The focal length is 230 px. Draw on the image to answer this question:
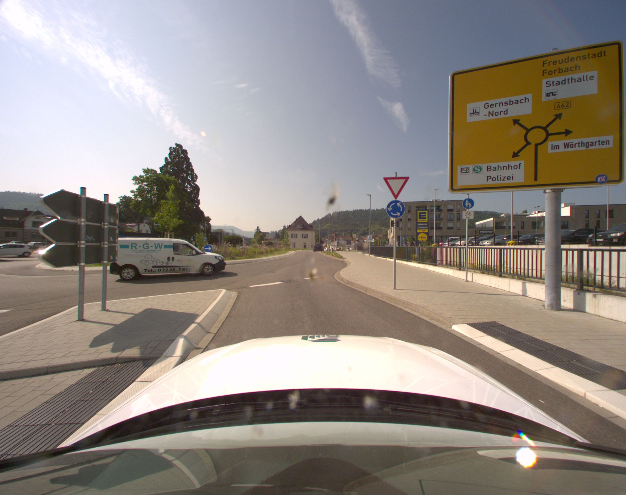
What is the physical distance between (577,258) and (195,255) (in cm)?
2109

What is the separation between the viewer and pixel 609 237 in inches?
480

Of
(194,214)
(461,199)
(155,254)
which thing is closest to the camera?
(461,199)

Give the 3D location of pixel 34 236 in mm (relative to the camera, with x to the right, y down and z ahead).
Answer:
(-86216, -3041, 71324)

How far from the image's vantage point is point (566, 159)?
495cm

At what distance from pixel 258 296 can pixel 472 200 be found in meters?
8.46

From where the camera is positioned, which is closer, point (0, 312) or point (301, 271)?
point (0, 312)

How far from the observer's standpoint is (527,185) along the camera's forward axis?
16.9ft

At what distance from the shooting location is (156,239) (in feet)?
34.8

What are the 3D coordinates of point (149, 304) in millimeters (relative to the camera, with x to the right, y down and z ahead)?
(-3934, 1340, 5477)

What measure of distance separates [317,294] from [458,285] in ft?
15.8

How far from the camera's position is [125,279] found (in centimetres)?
1014

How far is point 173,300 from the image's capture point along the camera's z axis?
19.2ft

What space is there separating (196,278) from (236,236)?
1868cm

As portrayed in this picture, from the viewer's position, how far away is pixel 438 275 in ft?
33.8

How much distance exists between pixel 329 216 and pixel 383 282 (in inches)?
1255

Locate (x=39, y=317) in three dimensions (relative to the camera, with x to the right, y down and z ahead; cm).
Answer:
(-596, 152, 502)

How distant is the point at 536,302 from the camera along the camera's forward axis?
5589 mm

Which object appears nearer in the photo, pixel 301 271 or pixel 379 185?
pixel 379 185

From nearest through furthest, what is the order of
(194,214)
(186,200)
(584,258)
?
(584,258)
(186,200)
(194,214)

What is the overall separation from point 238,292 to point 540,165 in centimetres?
831

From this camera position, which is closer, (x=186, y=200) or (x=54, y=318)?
(x=54, y=318)

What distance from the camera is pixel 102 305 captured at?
5257 millimetres
